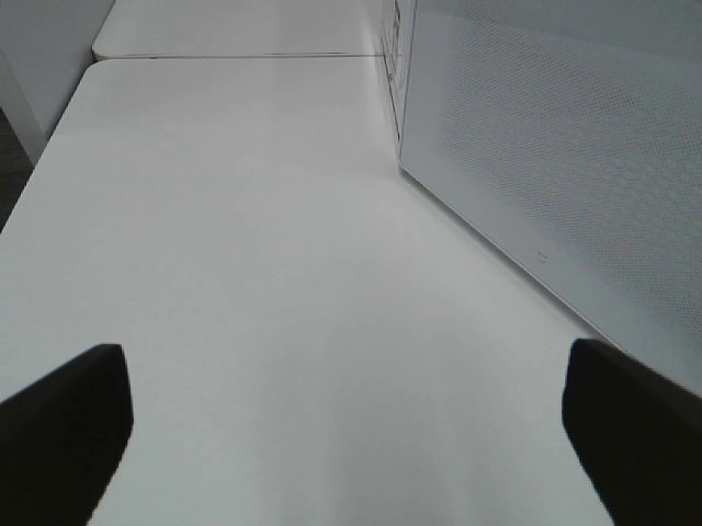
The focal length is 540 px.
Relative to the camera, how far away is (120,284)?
1.432 ft

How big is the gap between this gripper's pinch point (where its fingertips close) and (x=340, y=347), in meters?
0.281

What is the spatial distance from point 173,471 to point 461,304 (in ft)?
0.768

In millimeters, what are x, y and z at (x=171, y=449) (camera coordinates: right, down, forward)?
(-112, 134, 346)

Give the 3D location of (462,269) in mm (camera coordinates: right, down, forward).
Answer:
(94, 25, 449)

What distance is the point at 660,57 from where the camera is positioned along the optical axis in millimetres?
279

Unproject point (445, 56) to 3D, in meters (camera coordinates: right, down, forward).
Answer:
(0.075, -0.142, 0.422)

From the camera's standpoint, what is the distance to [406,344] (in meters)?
0.400

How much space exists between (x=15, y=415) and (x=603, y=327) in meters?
0.394

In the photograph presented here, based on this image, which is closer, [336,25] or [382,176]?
[382,176]

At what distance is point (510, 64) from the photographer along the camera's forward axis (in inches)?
14.49

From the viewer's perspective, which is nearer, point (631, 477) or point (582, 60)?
point (631, 477)

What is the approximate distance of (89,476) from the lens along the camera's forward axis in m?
0.103

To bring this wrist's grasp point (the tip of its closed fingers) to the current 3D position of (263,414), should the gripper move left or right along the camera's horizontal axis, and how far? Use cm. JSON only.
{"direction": "left", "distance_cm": 5.7}

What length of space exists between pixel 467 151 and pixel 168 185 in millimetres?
280

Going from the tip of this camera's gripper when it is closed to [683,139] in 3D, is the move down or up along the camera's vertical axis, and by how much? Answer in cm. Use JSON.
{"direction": "up", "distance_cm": 8.4}

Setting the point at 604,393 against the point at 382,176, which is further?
the point at 382,176

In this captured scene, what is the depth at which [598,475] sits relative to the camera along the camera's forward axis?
0.357ft

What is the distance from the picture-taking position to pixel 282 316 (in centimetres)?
41.7

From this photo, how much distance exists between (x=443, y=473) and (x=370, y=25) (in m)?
0.589

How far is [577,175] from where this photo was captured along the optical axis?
35.5cm

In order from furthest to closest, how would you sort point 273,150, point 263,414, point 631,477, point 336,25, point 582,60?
1. point 336,25
2. point 273,150
3. point 263,414
4. point 582,60
5. point 631,477

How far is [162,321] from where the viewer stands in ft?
1.352

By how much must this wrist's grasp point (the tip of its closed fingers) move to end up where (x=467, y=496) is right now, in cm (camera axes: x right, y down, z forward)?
(7.1, 12.3, 20.7)

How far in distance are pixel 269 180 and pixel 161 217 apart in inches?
4.12

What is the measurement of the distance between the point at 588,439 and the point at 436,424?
0.852 feet

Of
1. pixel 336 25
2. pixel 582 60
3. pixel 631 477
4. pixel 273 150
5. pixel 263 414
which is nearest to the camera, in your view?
pixel 631 477
